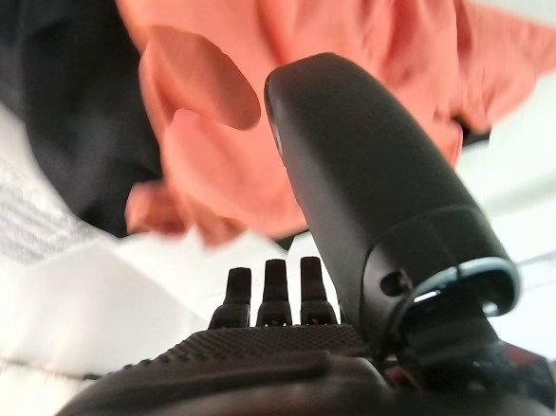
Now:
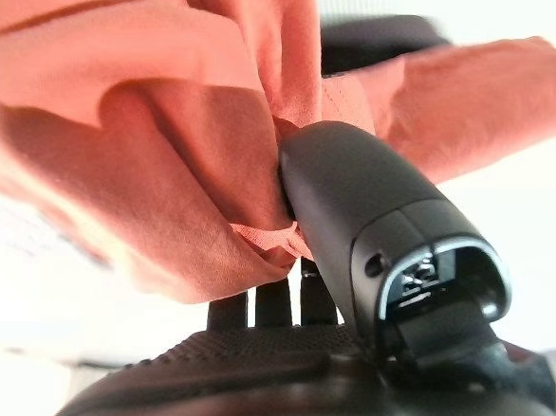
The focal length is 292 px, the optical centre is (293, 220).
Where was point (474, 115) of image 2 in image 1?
out of view
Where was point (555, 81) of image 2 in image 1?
out of view
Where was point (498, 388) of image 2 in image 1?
on the gripper
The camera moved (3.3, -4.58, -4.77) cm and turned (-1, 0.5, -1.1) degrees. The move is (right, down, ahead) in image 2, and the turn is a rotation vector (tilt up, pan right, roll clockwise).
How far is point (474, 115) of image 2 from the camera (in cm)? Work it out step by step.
Match in image 1: out of view, so can't triangulate
Depth ≈ 14.7 cm
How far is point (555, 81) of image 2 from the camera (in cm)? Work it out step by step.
Match in image 1: out of view, so can't triangulate
Depth ≈ 15.0 cm
